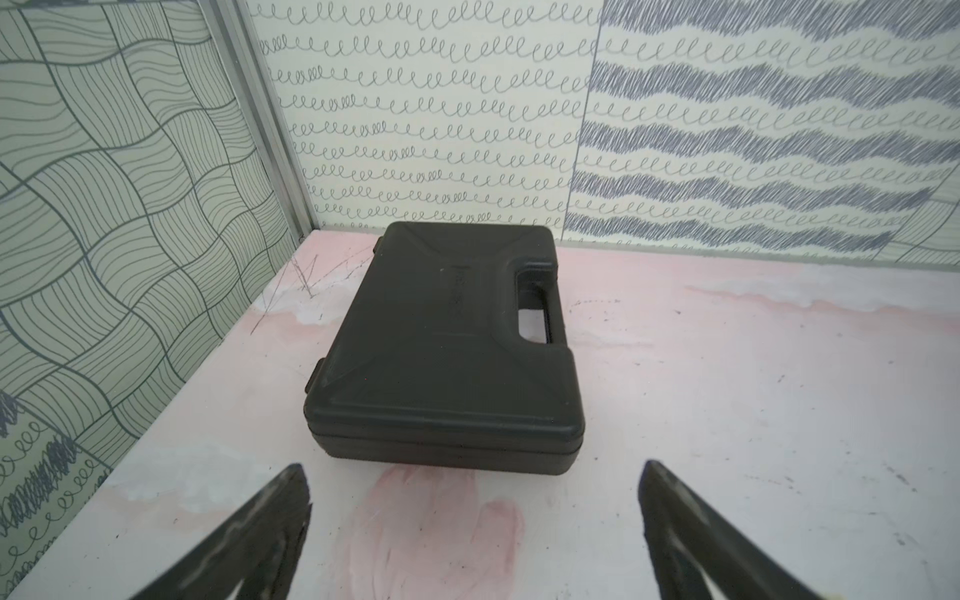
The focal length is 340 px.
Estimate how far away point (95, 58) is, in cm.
26.4
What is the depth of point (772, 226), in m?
0.442
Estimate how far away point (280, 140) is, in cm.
44.3
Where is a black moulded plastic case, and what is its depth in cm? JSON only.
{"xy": [431, 386], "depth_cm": 22.6}
